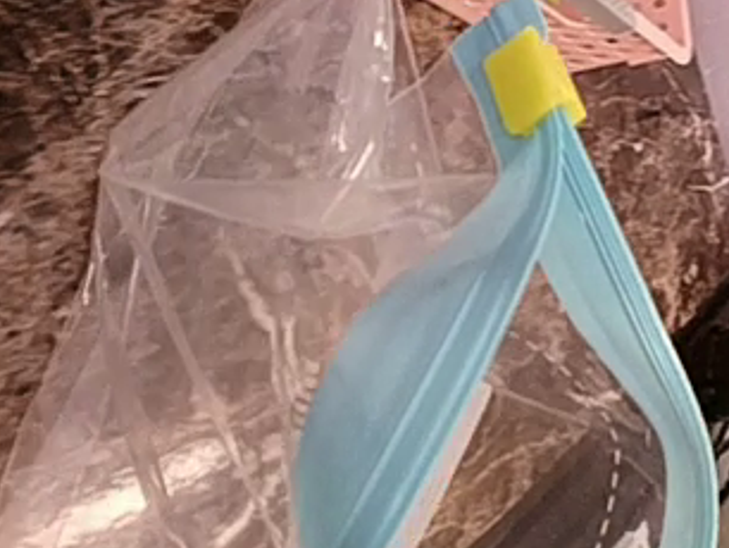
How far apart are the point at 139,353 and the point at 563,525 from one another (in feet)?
0.907

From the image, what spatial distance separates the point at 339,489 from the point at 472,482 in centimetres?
30.1

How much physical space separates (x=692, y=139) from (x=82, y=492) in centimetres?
51.1

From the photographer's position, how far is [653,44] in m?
0.366

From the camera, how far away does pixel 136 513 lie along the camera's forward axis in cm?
24.6

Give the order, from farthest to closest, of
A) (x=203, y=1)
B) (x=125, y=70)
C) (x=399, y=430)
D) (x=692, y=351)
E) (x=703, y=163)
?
(x=703, y=163) → (x=692, y=351) → (x=203, y=1) → (x=125, y=70) → (x=399, y=430)

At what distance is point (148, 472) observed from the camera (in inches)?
9.72

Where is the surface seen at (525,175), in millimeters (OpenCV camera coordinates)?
(22, -13, 112)

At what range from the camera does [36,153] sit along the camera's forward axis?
24.0 cm

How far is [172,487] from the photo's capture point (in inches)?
9.73

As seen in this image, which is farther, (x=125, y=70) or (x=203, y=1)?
(x=203, y=1)

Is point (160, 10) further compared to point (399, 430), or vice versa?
point (160, 10)

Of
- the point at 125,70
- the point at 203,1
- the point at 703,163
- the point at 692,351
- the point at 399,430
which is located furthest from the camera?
the point at 703,163

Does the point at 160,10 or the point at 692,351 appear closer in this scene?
the point at 160,10

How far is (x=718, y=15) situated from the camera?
26.08 inches

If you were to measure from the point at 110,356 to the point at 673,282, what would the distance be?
0.409 m

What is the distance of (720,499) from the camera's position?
0.543 metres

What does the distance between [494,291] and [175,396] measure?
0.556ft

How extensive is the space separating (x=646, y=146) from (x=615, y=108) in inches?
1.79

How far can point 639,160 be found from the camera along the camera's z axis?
1.691 feet

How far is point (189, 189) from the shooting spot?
0.251m

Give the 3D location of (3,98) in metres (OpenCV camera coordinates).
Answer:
(-0.112, -0.052, 0.232)

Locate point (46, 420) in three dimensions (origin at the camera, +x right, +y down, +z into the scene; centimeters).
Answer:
(-9.6, 4.7, 23.6)
